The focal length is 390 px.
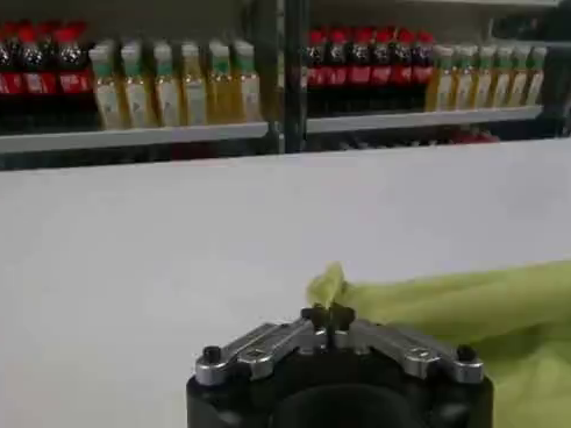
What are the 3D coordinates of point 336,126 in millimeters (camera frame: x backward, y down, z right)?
(-1134, -259, 153)

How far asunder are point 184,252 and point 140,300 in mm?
71

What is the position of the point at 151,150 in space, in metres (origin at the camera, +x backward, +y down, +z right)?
(-1.202, -0.195, -0.410)

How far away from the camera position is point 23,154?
1.148m

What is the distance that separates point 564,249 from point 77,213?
1.680 ft

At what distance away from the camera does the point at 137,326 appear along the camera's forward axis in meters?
0.272

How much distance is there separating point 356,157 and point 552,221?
283 mm

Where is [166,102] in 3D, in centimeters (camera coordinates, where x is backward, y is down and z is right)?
(-101.5, -28.8, -30.7)

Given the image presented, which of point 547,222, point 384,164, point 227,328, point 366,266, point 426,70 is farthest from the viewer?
point 426,70

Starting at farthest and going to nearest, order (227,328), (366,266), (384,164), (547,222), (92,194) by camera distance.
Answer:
(384,164)
(92,194)
(547,222)
(366,266)
(227,328)

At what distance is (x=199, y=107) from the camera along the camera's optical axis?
103.9 centimetres

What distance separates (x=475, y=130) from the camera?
1453 millimetres

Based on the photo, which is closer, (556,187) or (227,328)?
(227,328)

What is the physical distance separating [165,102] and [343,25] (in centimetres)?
69.3

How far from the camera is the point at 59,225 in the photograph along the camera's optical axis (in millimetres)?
408

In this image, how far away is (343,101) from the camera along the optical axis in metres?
1.149

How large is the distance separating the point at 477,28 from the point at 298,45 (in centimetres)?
97.5

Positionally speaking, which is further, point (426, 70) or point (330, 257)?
point (426, 70)

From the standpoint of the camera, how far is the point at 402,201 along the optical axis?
0.462 metres

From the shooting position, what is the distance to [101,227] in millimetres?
403

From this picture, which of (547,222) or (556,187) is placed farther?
(556,187)

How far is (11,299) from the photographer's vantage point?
11.80 inches

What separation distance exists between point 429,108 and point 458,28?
492 millimetres
